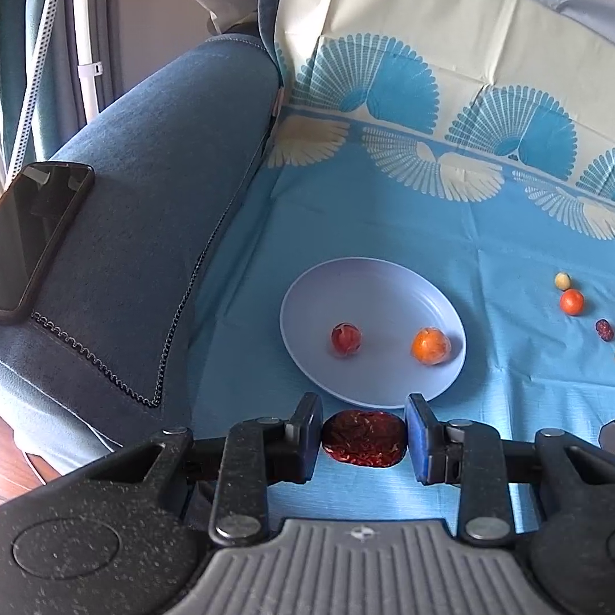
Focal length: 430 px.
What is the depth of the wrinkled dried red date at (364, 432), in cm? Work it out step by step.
Actual span ~ 1.9 cm
Opposite edges: (362, 466), (366, 410)
Apparent span = sqrt((366 - 362)**2 + (466 - 410)**2) = 56 px
Distance = focal length * actual span / apparent span = 430 * 1.9 / 56 = 14.6 cm
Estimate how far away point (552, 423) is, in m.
0.417
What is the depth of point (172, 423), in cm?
29.7
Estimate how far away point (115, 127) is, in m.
0.351
